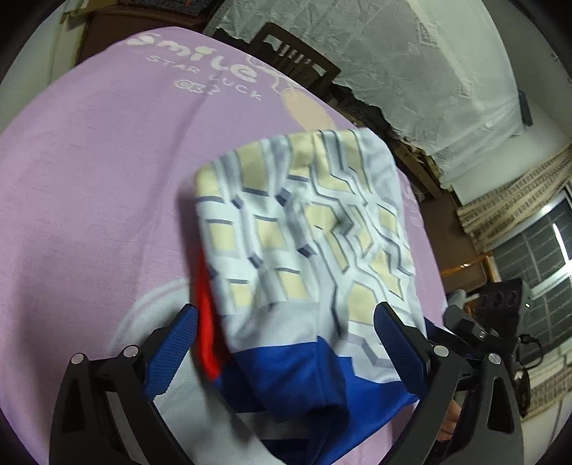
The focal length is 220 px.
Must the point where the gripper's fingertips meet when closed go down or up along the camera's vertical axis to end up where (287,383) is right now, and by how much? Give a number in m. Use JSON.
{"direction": "down", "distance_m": 0.027}

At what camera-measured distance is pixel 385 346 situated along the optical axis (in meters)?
0.090

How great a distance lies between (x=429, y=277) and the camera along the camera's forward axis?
1.326 feet

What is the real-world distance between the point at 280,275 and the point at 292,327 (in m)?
0.029

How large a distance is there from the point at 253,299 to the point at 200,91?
0.232 meters

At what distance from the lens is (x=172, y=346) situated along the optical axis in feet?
0.241

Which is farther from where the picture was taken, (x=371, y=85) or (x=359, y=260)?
(x=371, y=85)

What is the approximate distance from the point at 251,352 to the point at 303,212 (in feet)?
0.297

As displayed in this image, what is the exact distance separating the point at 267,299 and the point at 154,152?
0.128m

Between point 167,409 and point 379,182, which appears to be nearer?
point 167,409

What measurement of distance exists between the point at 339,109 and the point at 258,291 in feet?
3.905

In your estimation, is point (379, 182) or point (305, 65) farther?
point (305, 65)

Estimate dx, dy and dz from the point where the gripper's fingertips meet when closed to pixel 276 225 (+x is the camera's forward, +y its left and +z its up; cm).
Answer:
(0.9, 0.7, 4.6)

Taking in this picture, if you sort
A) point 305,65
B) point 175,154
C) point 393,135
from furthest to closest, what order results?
point 393,135 → point 305,65 → point 175,154

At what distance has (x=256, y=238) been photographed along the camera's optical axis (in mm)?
131

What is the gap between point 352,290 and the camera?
0.129 meters

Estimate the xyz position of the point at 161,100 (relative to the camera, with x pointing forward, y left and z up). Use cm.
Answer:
(15.1, 11.9, 13.5)

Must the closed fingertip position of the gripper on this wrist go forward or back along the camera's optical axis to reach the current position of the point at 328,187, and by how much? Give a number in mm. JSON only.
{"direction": "forward", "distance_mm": 24}

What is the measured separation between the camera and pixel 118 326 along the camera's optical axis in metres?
0.075

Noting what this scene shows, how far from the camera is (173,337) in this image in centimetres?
7.6

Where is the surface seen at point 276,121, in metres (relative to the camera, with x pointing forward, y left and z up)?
(0.262, 0.014, 0.161)

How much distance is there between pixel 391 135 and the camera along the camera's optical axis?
1.081 metres

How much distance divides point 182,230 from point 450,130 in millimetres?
1533

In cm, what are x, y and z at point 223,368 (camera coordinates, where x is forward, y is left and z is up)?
(9.6, 3.2, -6.4)

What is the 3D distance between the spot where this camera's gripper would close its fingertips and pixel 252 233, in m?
0.045

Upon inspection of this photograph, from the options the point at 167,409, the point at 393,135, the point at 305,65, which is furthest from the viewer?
the point at 393,135

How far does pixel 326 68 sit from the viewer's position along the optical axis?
0.617 m
